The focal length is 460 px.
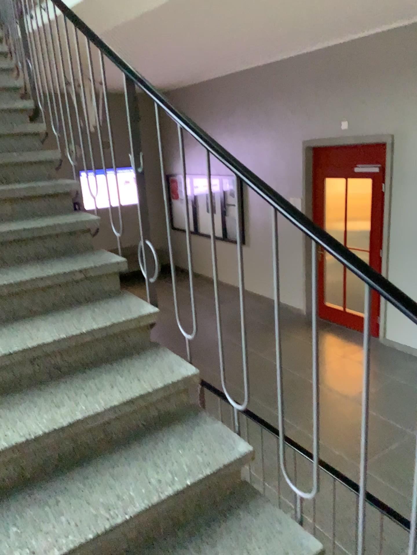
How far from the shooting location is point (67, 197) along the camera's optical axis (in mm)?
2438

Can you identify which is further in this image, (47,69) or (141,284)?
(47,69)

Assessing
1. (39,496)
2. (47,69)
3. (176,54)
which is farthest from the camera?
(176,54)

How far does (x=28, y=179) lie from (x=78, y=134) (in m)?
0.43

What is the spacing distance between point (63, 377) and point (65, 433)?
31cm

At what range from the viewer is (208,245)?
4.99 feet

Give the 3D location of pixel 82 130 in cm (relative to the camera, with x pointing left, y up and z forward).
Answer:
(63, 72, 233)

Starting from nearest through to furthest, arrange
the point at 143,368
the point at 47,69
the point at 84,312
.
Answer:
the point at 143,368 → the point at 84,312 → the point at 47,69

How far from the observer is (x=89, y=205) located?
2.08 meters

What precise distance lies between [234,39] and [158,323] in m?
3.68

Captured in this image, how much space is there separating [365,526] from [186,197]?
94.7 inches

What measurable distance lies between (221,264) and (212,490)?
0.72 meters

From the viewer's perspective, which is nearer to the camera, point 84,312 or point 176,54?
point 84,312

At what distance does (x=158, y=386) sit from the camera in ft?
5.28

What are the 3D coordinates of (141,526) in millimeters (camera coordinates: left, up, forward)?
(187, -723, 1302)

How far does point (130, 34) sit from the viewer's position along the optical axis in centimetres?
405

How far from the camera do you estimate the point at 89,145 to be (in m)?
2.30

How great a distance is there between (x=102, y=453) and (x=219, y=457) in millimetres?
388

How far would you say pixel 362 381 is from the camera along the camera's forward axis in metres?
1.11

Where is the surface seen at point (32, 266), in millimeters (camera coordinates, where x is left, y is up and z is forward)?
(784, 21, 2066)

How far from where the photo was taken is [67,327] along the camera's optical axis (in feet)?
5.77

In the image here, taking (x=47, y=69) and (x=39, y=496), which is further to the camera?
(x=47, y=69)

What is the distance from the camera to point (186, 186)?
5.10ft
